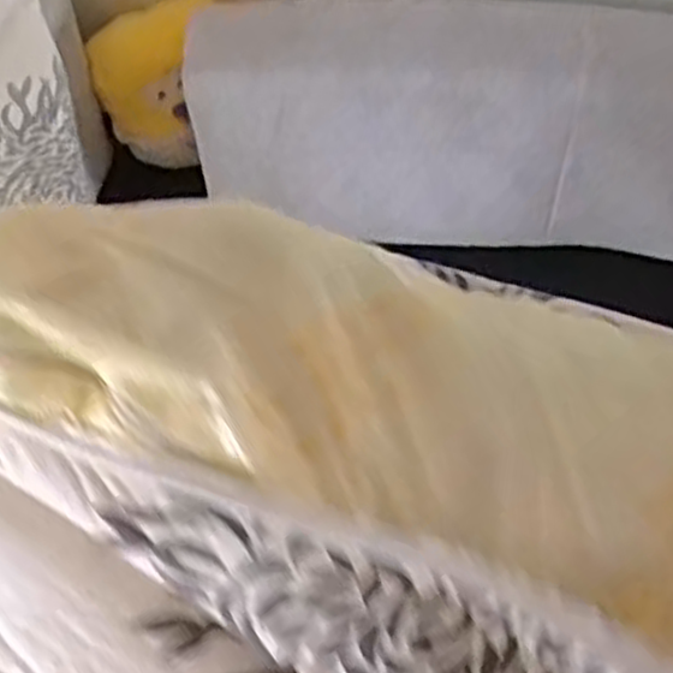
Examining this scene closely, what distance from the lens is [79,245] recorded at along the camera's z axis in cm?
34.6

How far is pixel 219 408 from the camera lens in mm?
301

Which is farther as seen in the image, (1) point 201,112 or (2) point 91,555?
(1) point 201,112

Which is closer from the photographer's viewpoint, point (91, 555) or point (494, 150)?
point (91, 555)

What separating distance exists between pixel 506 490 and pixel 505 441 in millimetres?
18

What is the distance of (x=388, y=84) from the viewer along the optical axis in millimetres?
853

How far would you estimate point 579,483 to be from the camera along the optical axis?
313mm

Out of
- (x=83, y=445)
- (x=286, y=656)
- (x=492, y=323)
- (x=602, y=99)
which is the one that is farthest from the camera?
(x=602, y=99)

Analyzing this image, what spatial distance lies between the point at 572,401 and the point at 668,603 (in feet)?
0.267

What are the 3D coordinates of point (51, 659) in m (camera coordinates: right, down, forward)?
(-0.097, 0.109, 0.296)

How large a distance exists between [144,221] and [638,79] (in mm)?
612

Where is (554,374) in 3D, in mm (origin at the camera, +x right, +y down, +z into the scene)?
(84, 15, 336)

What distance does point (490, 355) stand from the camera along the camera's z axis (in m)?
0.330

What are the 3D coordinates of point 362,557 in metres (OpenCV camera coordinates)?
(0.008, 0.071, 0.280)

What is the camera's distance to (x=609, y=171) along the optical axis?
87.6cm

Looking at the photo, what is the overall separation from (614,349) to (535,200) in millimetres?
579

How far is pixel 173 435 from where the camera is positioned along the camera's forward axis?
0.302 metres

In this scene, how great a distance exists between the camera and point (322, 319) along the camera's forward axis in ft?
1.077

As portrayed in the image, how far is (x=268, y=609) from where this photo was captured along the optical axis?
281mm

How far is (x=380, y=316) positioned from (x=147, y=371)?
0.089m

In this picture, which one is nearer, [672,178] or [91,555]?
[91,555]

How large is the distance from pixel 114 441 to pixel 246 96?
592 mm

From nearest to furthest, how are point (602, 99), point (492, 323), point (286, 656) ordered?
point (286, 656), point (492, 323), point (602, 99)
